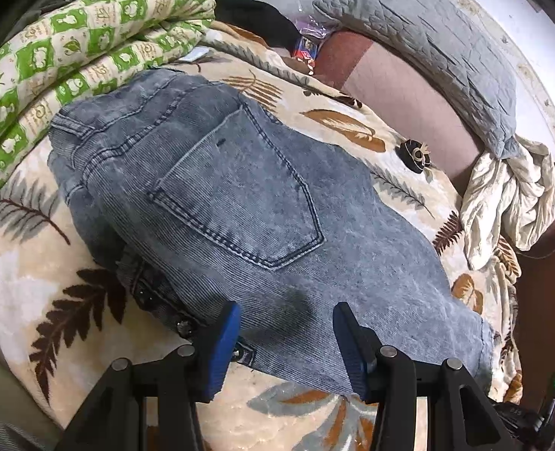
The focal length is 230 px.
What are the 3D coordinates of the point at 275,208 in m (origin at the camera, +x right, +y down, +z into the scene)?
(-0.002, -0.014, 0.182)

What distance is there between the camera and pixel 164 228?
129mm

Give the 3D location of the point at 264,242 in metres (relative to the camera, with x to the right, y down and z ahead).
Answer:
(-0.009, 0.012, 0.164)

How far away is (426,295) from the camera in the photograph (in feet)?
0.695

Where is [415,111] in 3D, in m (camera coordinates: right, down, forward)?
(0.337, -0.293, 0.456)

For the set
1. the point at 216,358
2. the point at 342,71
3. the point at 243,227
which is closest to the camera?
the point at 216,358

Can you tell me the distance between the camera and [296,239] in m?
0.181

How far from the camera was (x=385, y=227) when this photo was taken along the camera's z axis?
237 millimetres

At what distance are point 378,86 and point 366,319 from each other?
1.755 ft

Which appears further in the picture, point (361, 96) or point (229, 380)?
point (361, 96)

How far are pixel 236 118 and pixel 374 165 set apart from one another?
262mm

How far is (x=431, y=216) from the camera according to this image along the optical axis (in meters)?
0.365

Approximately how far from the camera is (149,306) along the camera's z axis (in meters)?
0.121

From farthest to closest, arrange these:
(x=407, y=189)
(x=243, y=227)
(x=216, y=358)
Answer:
1. (x=407, y=189)
2. (x=243, y=227)
3. (x=216, y=358)

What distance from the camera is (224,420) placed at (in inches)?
4.46

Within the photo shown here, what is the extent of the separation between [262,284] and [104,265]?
114mm

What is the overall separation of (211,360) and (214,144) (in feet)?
0.477

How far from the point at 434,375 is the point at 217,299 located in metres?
0.120

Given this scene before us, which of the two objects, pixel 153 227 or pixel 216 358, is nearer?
pixel 216 358

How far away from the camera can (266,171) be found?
0.623ft

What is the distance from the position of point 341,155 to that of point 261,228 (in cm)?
14.6

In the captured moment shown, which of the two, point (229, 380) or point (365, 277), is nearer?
point (229, 380)

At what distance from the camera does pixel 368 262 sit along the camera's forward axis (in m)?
0.202
